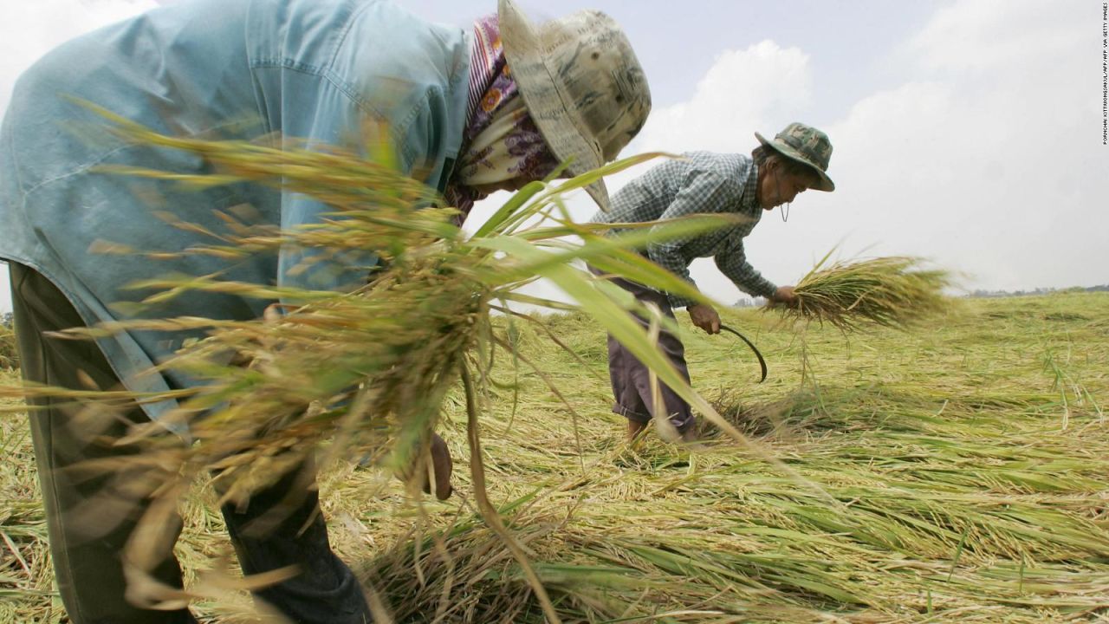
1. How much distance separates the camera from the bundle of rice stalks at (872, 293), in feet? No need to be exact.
8 feet
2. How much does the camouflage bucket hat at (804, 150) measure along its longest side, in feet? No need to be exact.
1 foot
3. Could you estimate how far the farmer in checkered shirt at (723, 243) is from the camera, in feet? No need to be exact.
8 feet
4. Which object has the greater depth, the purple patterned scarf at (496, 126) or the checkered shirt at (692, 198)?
the checkered shirt
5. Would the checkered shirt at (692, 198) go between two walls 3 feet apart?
yes
